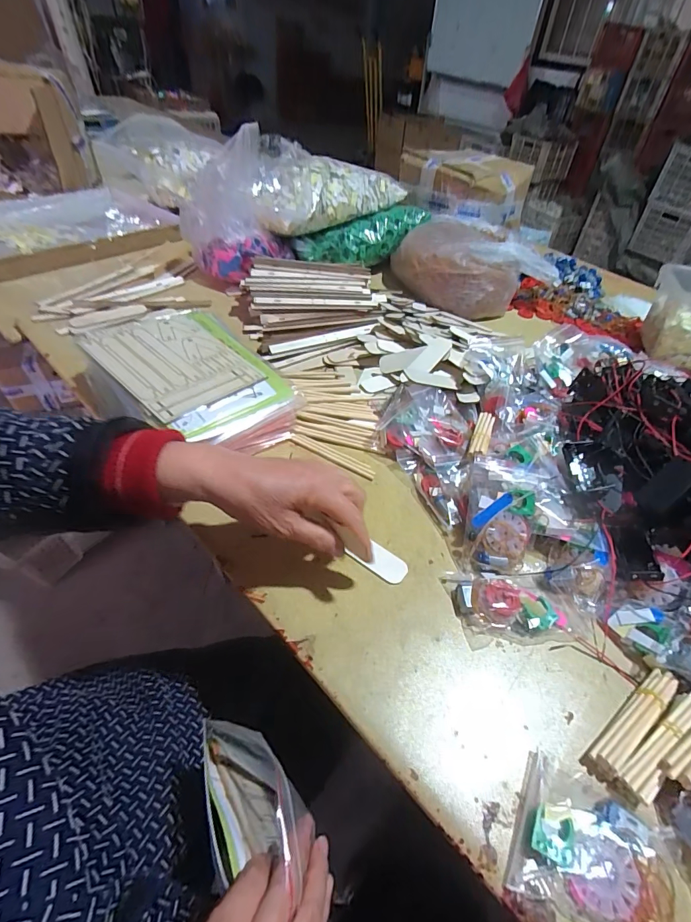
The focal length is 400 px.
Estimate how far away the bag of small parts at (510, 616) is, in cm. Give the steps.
Endpoints: (444, 581), (576, 632)
Actual size ~ 13.2 cm
Size in the image = sqrt((576 - 444)**2 + (632 - 581)**2) = 142 px
Distance = focal length * actual size / size in the image = 400 * 13.2 / 142 = 37.2 cm
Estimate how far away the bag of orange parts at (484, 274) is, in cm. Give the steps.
Endpoints: (415, 228), (557, 281)
Actual size ~ 32.0 cm
Size in the image = sqrt((557 - 415)**2 + (281 - 228)**2) = 152 px
Distance = focal length * actual size / size in the image = 400 * 32.0 / 152 = 84.2 cm
